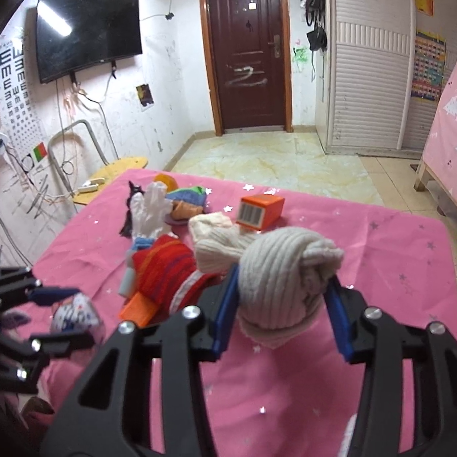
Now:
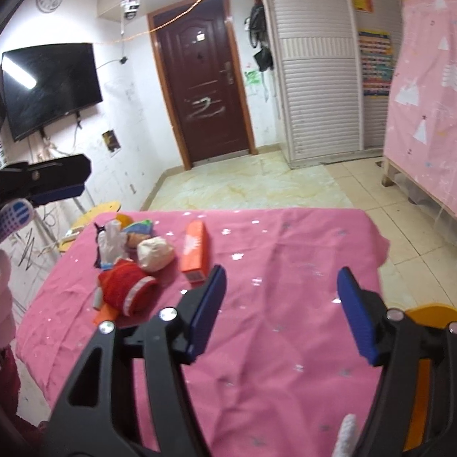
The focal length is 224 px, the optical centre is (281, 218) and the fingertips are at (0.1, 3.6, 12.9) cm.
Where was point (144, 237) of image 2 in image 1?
[196, 208]
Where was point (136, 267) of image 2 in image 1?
[187, 248]
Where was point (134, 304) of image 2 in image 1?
[184, 302]
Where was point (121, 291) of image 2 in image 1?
[167, 283]
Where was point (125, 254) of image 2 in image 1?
[166, 226]
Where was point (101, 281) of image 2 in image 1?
[136, 263]
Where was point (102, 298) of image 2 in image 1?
[135, 285]
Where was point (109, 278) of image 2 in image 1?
[150, 261]
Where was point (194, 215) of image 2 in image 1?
[259, 191]
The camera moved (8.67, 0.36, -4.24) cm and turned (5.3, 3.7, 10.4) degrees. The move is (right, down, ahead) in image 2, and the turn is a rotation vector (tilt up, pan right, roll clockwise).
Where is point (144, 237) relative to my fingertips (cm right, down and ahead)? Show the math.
Same point in image 1: (196, 208)
Lens distortion: too large to triangulate
Depth by eye ≈ 28.5 cm
Right of the camera ≈ -20.2 cm
Down from the camera ≈ 2.8 cm
From the fingertips = (right, down, depth) - fingertips = (-20.2, 2.8, 28.5) - (0.1, 3.6, 12.9) = (-20.3, -0.8, 15.6) cm
Between the fingers? no
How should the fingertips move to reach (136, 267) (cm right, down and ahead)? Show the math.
Same point in image 1: (187, 248)
Lens distortion: too large to triangulate
Depth by eye ≈ 23.6 cm
Right of the camera ≈ -18.4 cm
Down from the camera ≈ 6.2 cm
From the fingertips = (right, down, depth) - fingertips = (-18.4, 6.2, 23.6) - (0.1, 3.6, 12.9) = (-18.5, 2.6, 10.7) cm
Between the fingers? no
